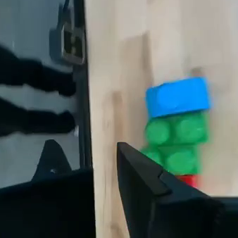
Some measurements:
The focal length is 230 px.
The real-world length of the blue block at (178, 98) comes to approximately 0.06m.
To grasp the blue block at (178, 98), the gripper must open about 0.03m.
